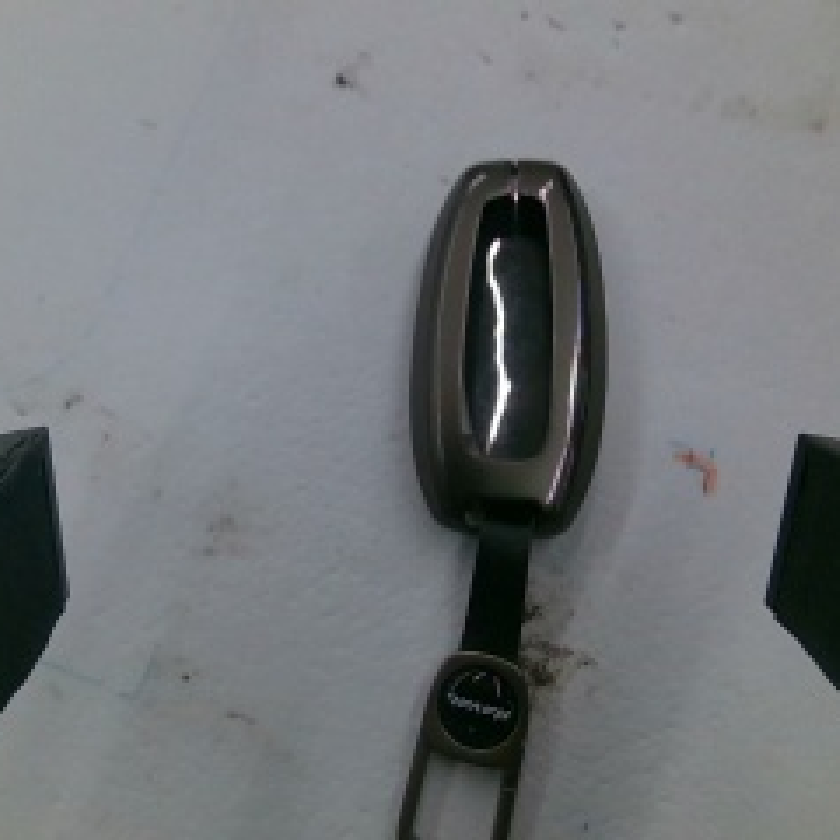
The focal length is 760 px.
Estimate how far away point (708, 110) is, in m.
0.188
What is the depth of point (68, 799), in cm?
16.9
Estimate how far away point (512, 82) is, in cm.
20.0
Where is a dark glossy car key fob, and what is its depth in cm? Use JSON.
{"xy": [512, 313], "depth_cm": 16.4}
